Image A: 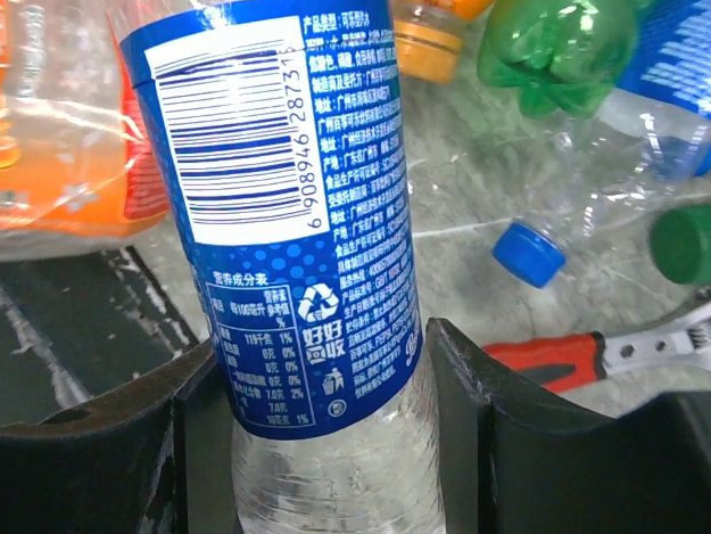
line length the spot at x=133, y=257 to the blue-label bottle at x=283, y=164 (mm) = 195
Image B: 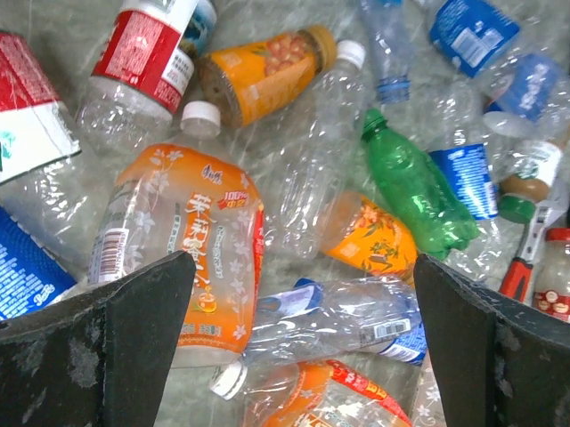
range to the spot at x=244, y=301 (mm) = 277
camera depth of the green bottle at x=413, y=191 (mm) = 352
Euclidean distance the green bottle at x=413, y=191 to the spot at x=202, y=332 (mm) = 224
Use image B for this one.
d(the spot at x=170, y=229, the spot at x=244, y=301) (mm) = 72
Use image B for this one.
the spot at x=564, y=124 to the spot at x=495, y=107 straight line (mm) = 75
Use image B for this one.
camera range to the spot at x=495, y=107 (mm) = 418
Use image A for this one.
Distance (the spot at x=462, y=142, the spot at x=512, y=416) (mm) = 201
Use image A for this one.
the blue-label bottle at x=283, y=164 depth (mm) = 80
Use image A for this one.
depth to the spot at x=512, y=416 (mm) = 70
